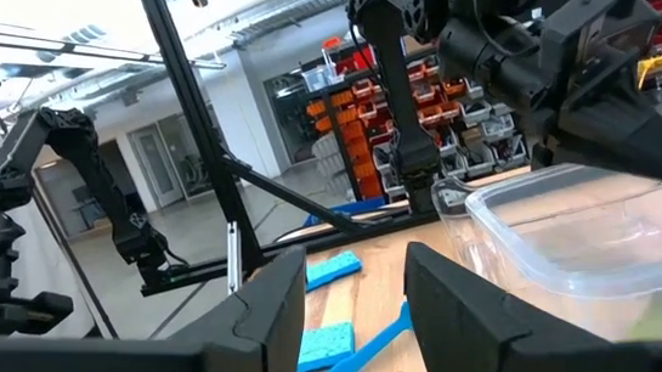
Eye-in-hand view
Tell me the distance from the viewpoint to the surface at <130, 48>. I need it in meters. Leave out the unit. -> 4.31
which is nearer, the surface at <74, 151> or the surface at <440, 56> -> surface at <440, 56>
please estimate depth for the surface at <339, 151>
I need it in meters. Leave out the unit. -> 2.91
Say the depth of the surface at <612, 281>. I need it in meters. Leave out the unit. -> 0.19
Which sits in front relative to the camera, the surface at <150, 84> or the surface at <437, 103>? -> surface at <437, 103>
